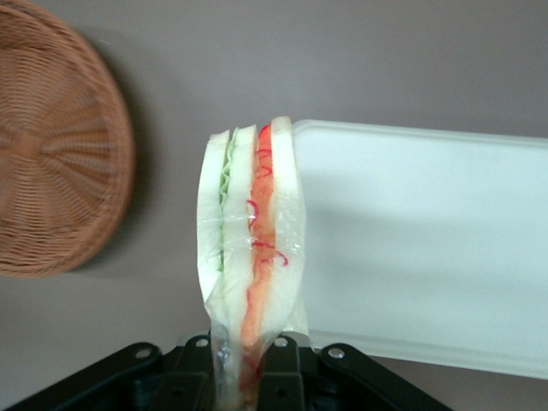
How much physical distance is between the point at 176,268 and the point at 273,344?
0.321 meters

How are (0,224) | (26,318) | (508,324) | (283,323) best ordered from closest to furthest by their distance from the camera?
(283,323)
(508,324)
(0,224)
(26,318)

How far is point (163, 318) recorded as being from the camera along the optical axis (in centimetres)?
42.7

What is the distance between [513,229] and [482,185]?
6.1cm

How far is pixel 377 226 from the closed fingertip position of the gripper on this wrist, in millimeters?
250

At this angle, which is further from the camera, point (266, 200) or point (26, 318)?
point (26, 318)

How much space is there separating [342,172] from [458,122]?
13.0 cm

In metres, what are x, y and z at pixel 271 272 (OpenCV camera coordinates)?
(-0.002, 0.026, 0.137)

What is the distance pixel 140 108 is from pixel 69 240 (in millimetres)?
177

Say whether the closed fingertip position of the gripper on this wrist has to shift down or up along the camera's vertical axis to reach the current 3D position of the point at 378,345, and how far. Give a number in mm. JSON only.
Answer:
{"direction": "down", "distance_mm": 113}

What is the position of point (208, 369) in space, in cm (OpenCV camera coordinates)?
(-2.1, 4.9, 10.2)

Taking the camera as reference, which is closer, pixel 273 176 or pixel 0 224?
pixel 273 176

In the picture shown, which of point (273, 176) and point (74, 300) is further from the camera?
point (74, 300)

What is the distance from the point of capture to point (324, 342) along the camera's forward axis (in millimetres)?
409

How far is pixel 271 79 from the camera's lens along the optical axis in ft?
1.174

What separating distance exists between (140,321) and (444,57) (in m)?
0.470

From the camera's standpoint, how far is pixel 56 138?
0.382 meters

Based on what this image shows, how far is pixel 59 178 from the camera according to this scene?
391mm

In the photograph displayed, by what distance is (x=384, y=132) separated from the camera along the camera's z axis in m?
0.356

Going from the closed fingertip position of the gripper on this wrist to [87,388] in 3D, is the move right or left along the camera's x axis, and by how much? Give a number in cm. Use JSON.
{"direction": "left", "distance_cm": 4.0}

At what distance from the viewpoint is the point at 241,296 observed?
0.433 feet

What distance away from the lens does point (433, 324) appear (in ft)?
1.281

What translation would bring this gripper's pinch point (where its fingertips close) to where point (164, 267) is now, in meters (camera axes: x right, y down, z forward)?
(-0.127, 0.019, 0.249)

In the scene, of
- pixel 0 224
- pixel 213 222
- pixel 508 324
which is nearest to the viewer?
pixel 213 222

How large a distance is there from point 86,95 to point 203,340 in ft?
1.172

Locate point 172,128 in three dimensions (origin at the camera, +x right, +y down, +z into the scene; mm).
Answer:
(-118, -93, 377)

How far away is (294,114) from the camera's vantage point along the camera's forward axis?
14.29 inches
